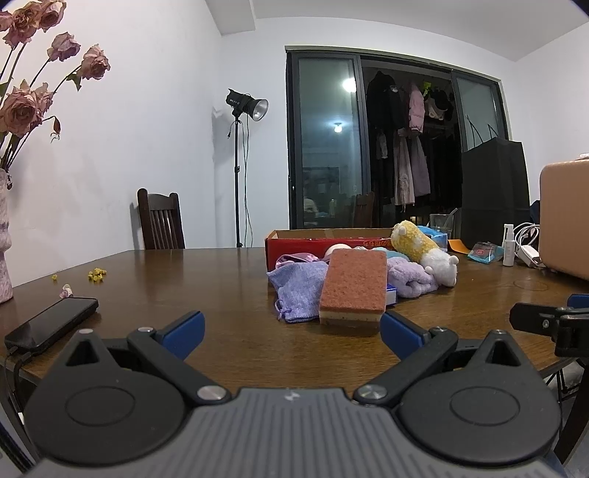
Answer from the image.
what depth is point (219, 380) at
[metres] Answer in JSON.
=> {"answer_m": 0.188}
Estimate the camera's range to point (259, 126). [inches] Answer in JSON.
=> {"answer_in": 80.9}
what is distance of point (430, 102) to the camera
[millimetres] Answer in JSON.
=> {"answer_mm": 2666}
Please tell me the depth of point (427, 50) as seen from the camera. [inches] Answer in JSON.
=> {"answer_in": 76.7}
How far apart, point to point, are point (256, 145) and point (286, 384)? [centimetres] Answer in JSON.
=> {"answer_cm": 211.6}
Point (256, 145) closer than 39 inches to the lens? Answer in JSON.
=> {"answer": false}
